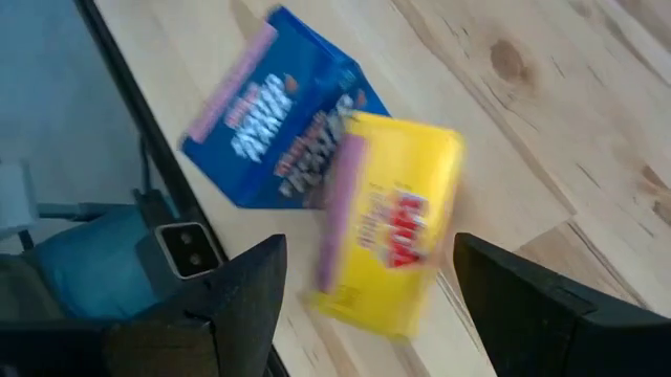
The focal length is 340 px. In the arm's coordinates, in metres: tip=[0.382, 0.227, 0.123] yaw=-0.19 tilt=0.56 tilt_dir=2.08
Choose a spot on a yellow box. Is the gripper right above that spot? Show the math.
Yellow box: pixel (393, 226)
Going straight down, the gripper lands at: (374, 246)
Offset right in the picture: about 0.007 m
Offset up in the picture: about 0.006 m
Picture right, in the arm's axes = (cos(yaw), sin(yaw)) = (cos(-0.19), sin(-0.19)) = (0.982, -0.189)
Picture up, in the arm's axes = (-sin(yaw), cos(yaw)) = (0.189, 0.982)
Move = offset right * picture right + offset up * picture up = 0.007 * (0.982, -0.189) + 0.006 * (0.189, 0.982) = (0.008, 0.005) m
Target = tip + move = (0.382, 0.227) + (0.008, 0.005) = (0.390, 0.232) m
Distance to move = sqrt(0.008^2 + 0.005^2) = 0.009 m
Lined up (within 0.02 m)? 0.009 < 0.02, so yes
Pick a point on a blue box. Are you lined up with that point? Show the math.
Blue box: pixel (275, 110)
Going straight down, the gripper lands at: (374, 246)
Offset right in the picture: about -0.038 m
Offset up in the picture: about 0.049 m
Picture right, in the arm's axes = (cos(yaw), sin(yaw)) = (cos(-0.19), sin(-0.19)) = (0.982, -0.189)
Picture up, in the arm's axes = (-sin(yaw), cos(yaw)) = (0.189, 0.982)
Move = offset right * picture right + offset up * picture up = -0.038 * (0.982, -0.189) + 0.049 * (0.189, 0.982) = (-0.028, 0.055) m
Target = tip + move = (0.382, 0.227) + (-0.028, 0.055) = (0.354, 0.282) m
Distance to move = sqrt((-0.028)^2 + 0.055^2) = 0.062 m
Lined up (within 0.02 m)? 0.062 >= 0.02, so no
